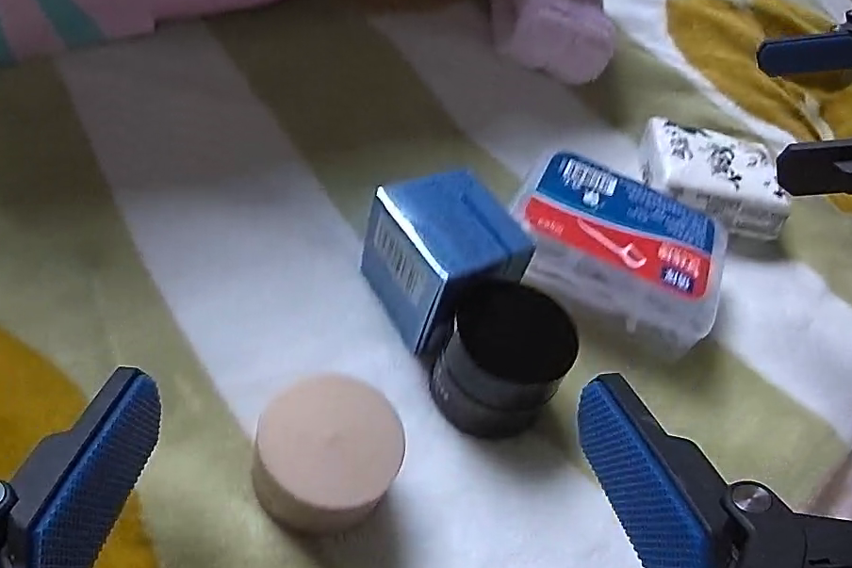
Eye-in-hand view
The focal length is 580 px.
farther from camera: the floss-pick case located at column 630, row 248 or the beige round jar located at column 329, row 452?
the floss-pick case
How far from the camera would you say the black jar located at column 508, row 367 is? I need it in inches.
5.4 inches
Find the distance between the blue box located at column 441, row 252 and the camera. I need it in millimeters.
153 millimeters
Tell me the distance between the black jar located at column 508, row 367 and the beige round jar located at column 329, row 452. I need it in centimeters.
5.0 centimeters
